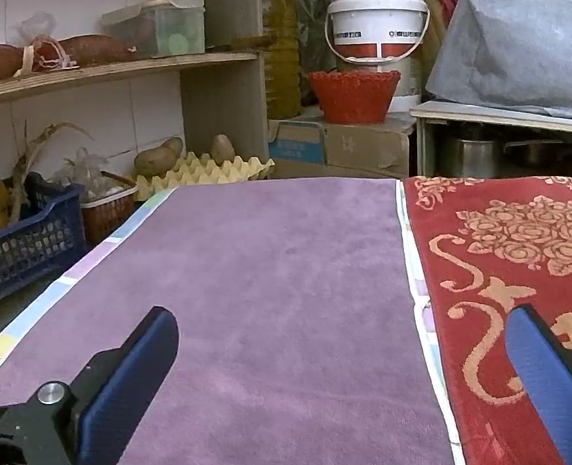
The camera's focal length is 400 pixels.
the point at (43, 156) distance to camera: 69 centimetres.
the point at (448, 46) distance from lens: 95 centimetres.
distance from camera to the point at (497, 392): 21 centimetres.
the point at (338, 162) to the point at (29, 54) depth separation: 43 centimetres.
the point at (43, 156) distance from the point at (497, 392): 82 centimetres.
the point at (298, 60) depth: 107 centimetres.
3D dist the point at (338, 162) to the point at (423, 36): 48 centimetres.
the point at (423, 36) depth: 99 centimetres.
